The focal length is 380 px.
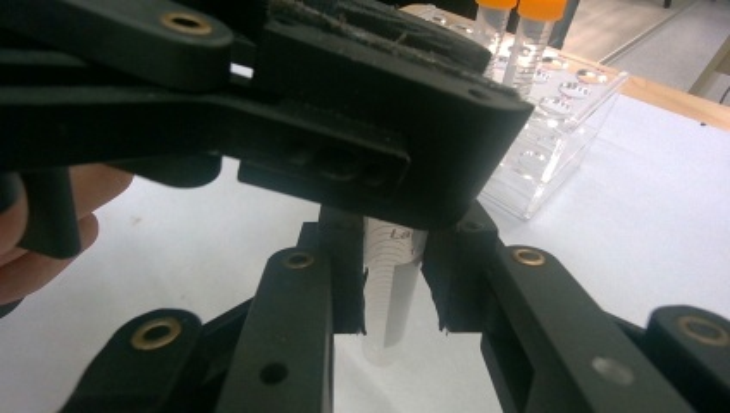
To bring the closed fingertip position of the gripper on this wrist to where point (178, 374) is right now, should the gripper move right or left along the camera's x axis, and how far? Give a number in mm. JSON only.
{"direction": "left", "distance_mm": 36}

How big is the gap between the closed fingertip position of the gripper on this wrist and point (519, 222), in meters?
0.155

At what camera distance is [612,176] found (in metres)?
0.271

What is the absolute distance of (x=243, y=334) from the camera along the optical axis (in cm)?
6.1

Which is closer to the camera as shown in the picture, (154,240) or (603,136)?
(154,240)

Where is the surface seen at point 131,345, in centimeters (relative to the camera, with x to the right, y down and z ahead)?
(-3.8, 2.3, 6.0)

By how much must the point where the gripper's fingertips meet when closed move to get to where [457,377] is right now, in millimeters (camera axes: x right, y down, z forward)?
(34, 72, 59)

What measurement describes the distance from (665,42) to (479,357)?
2.769 metres

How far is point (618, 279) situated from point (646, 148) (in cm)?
14.4

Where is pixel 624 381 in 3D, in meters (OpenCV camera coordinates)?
(0.036, 0.024, 0.051)

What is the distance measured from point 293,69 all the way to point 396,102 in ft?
0.045

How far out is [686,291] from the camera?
205mm

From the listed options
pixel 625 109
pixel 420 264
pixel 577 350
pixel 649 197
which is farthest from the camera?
pixel 625 109

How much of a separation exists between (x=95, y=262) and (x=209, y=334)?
0.613 feet

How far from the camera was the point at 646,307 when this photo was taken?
0.649 ft

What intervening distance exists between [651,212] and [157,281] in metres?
0.308

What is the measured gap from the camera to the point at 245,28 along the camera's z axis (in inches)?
2.93

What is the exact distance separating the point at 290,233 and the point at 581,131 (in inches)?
7.14

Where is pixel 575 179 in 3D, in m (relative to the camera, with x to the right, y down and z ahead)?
(0.152, -0.019, 0.267)

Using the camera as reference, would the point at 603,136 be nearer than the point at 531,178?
No

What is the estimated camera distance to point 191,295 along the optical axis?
0.197 meters

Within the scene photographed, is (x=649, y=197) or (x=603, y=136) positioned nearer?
(x=649, y=197)

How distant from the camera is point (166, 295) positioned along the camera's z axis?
0.646ft

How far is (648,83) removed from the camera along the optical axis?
404mm

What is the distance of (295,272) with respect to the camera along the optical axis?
0.258 feet

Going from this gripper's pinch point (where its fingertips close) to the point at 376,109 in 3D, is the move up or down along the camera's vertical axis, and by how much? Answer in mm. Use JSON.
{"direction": "up", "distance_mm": 19}

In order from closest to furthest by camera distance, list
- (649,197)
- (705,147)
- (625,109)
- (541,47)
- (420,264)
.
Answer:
1. (420,264)
2. (541,47)
3. (649,197)
4. (705,147)
5. (625,109)
